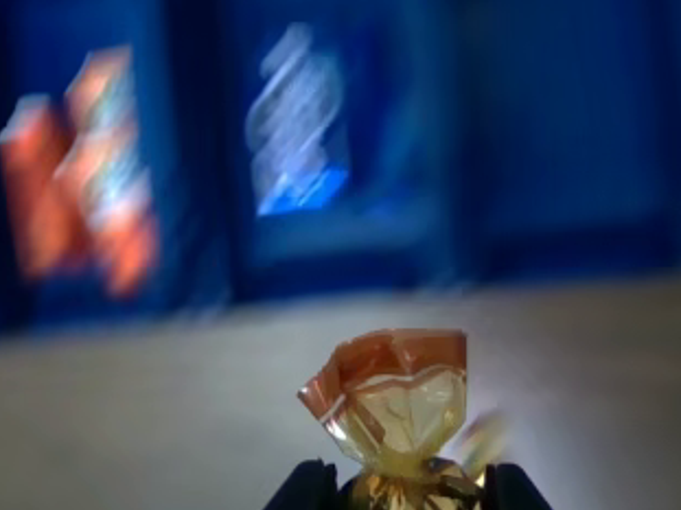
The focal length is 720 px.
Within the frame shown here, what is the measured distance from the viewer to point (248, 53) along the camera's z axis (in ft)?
1.057

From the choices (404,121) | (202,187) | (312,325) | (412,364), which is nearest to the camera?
(412,364)

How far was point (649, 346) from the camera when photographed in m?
0.302

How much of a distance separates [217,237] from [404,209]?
0.079m

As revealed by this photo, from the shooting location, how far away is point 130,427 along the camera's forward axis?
344 mm

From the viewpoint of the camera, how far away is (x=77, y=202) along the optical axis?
309 millimetres

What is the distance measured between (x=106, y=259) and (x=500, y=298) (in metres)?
0.171

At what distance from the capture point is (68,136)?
31.4cm

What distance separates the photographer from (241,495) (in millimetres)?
335

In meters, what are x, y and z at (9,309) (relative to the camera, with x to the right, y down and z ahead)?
(-0.135, 0.023, 0.313)

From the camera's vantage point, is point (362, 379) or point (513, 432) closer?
point (362, 379)

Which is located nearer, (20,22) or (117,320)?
(117,320)

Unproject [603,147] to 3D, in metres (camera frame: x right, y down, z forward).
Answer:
(0.115, -0.047, 0.302)

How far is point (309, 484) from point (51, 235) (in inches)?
10.13

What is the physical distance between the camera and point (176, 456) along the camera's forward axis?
0.340m

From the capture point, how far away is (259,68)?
320 mm

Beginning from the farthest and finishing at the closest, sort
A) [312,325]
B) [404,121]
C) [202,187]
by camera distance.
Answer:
[312,325] → [404,121] → [202,187]

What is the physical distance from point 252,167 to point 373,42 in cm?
7.5

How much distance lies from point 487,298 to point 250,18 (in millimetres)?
164

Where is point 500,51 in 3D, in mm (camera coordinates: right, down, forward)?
(71, -90, 310)

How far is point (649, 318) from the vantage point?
30.2 centimetres

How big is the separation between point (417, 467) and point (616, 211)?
246 millimetres

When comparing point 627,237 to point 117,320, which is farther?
point 117,320
